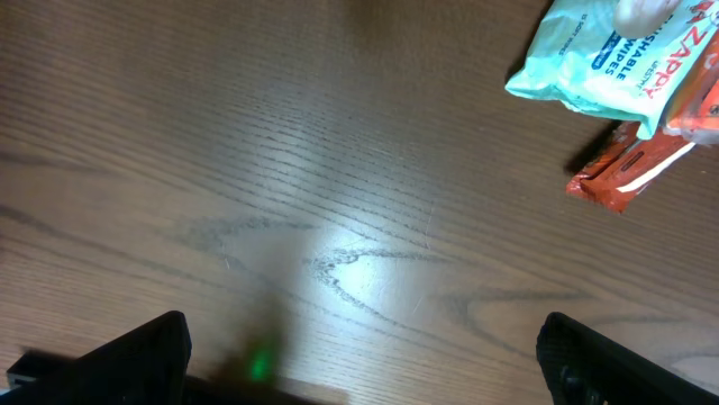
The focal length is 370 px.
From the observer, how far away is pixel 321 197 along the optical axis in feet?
0.836

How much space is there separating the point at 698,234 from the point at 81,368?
351 millimetres

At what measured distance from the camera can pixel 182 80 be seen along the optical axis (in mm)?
223

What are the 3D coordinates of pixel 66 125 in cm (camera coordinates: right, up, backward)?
(-19.4, 5.1, -23.7)

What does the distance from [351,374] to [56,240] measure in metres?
0.264

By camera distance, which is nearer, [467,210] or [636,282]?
[467,210]

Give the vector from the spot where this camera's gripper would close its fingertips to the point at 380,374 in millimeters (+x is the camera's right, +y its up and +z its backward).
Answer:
(17, -121, -235)

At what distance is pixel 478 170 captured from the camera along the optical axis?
24.3cm

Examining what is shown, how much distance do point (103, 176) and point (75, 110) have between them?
0.148 feet

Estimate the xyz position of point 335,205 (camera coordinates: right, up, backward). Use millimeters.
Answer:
(-19, -1, -257)

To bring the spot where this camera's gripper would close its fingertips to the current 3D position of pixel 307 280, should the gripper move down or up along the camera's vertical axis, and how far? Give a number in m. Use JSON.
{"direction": "down", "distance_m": 0.027}

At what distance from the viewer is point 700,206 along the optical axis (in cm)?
25.0

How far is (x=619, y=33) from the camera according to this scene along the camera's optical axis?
0.178m

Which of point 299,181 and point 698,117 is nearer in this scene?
point 698,117

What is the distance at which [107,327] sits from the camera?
31.6cm

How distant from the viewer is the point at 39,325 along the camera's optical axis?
0.317m

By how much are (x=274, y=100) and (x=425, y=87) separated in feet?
0.305

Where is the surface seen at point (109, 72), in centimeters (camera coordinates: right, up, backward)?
(-15.5, 8.0, -22.2)

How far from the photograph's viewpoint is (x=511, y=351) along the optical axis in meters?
0.314

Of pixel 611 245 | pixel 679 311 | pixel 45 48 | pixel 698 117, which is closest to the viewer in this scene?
pixel 698 117

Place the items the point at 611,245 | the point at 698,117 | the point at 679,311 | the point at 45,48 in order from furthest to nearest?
the point at 679,311, the point at 611,245, the point at 45,48, the point at 698,117

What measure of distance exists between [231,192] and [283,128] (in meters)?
0.061

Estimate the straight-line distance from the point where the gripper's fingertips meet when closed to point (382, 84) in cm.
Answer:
16.5

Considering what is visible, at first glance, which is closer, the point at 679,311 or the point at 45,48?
the point at 45,48

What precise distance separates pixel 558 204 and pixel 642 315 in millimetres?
133

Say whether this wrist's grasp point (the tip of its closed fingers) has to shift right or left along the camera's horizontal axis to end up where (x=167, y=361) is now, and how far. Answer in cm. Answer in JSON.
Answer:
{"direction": "left", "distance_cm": 4.5}

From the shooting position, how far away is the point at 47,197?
261mm
